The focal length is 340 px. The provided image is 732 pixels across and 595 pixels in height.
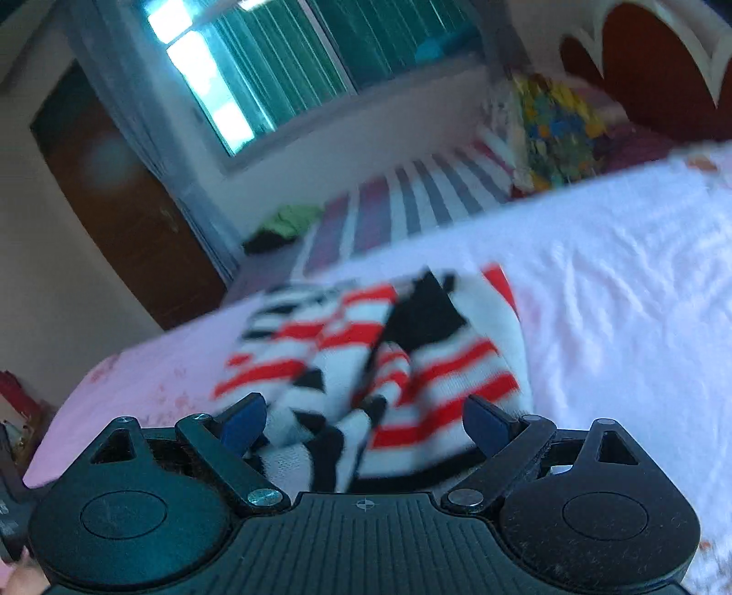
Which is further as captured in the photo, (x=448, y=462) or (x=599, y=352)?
(x=599, y=352)

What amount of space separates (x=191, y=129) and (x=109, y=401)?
1743 mm

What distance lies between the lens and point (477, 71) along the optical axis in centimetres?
136.7

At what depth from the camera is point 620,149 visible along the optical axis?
32.29 inches

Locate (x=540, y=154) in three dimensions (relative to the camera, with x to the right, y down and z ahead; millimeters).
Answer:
(625, -569, 986)

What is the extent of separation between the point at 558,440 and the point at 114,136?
2535mm

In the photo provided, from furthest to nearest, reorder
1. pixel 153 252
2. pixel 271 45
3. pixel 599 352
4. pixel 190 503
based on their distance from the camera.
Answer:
1. pixel 153 252
2. pixel 271 45
3. pixel 599 352
4. pixel 190 503

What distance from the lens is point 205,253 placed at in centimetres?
206.2

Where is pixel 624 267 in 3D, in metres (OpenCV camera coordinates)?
(0.246, -0.046, 0.248)

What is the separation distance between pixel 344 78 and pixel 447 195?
0.989m

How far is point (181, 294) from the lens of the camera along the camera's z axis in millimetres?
2278

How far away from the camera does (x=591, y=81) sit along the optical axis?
105.2 centimetres

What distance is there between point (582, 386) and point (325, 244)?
1.216 meters

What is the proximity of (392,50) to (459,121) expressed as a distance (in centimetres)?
55.5

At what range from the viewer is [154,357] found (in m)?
0.574

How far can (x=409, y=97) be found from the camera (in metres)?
1.499

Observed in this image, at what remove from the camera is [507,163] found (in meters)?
1.165

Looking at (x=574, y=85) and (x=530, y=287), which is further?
(x=574, y=85)

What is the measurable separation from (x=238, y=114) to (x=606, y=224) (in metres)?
2.041

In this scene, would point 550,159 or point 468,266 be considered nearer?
point 468,266

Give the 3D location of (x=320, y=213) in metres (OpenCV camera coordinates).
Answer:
(-0.214, -0.520, 1.662)

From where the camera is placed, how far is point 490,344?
0.746 ft

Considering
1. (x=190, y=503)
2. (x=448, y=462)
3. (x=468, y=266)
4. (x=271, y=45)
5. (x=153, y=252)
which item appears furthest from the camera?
(x=153, y=252)
